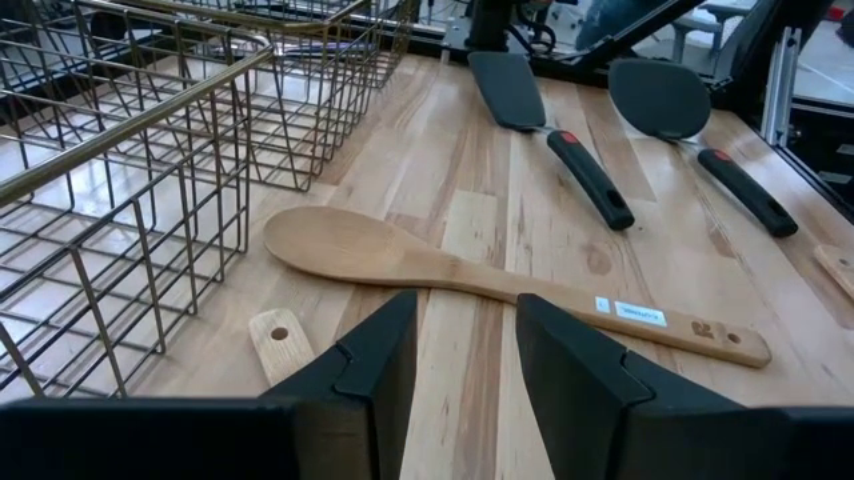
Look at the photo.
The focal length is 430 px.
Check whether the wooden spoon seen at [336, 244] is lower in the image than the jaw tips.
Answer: no
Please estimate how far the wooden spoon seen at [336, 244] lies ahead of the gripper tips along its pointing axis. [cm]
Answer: around 17.2 centimeters
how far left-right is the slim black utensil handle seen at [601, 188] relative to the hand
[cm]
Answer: right: 13.1 centimeters
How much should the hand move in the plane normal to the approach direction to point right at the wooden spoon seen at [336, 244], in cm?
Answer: left: 7.2 centimeters and down: 4.1 centimeters
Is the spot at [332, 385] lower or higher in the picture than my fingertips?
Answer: lower
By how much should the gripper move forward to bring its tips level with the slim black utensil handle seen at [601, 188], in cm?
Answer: around 25.6 centimeters
